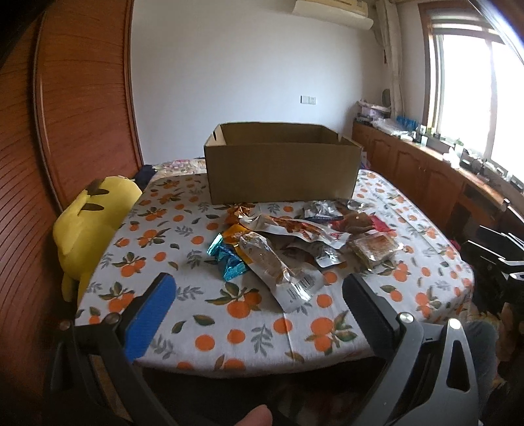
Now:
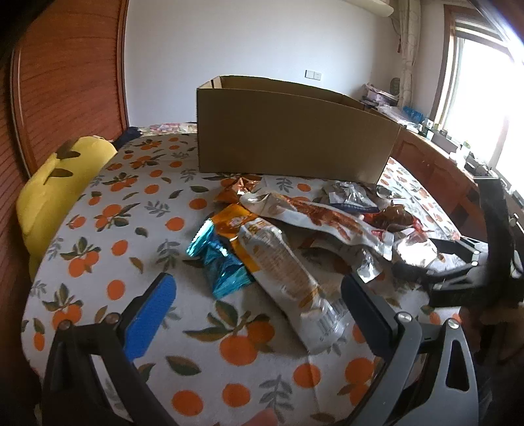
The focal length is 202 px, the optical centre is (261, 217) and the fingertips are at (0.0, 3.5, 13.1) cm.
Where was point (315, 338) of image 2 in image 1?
[287, 301]
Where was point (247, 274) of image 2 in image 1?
[245, 265]
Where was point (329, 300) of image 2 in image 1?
[297, 278]
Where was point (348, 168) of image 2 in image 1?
[324, 190]
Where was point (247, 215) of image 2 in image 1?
[244, 230]
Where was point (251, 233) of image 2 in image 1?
[246, 241]
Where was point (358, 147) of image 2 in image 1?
[327, 173]
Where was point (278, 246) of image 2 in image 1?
[263, 247]
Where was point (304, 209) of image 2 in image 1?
[283, 223]
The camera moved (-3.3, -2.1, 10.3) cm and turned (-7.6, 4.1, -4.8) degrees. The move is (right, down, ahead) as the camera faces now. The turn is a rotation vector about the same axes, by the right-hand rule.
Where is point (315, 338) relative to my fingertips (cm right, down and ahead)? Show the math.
In image 1: (287, 301)
Lens distortion: too large to triangulate
Depth by eye ≈ 12.5 cm
Right of the camera ≈ 4.0 cm
Down from the camera ≈ 8.9 cm
From the fingertips = (right, down, depth) - fingertips = (4.0, 8.9, 12.5) - (0.0, 3.5, 13.1) = (4.0, 5.4, -0.6) cm
Between the fingers? no
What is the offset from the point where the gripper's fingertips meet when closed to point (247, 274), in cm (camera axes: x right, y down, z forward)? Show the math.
In image 1: (245, 265)
Lens distortion: small
With the camera's turn undone = (245, 265) rotated by (7.6, -4.1, 4.8) degrees = (228, 236)
Parallax in y = 236 - 274 = -38 px
Pixels from centre = 236 - 217 = 19 px
Depth = (focal length · move down - pixels from centre · move ahead) / parallax = (202 · (-2.1) - 19 · 10.3) / (-38) = (-424.2 - 195.7) / (-38) = -619.9 / (-38) = 16.3 cm
Right of the camera = (x - centre x) · depth / focal length = (247 - 261) · 16.3 / 202 = -1.1 cm
Down from the camera = (y - centre y) · depth / focal length = (274 - 217) · 16.3 / 202 = 4.6 cm
From the fingertips = (right, down, depth) - fingertips = (-1.1, 4.6, 16.3) - (0.0, 3.5, 13.1) = (-1.1, 1.1, 3.2) cm
Between the fingers? no
